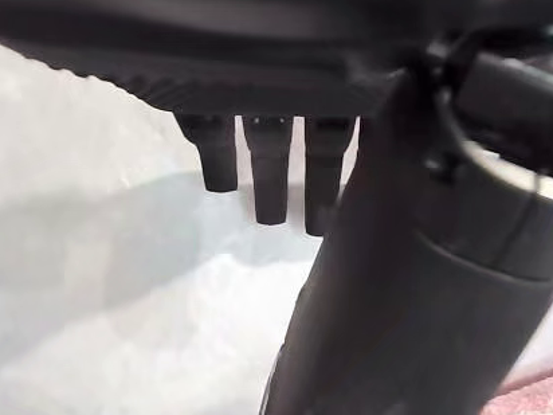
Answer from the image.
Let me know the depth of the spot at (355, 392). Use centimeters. Roughly 6.4 centimeters.
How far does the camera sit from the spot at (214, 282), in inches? Roughly 8.3 inches.
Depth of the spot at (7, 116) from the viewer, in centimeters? Roughly 19.0 centimeters.
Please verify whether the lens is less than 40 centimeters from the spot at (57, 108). Yes.
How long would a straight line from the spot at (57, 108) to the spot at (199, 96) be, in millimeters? Roughly 131 millimeters.
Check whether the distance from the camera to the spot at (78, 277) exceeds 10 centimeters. Yes.
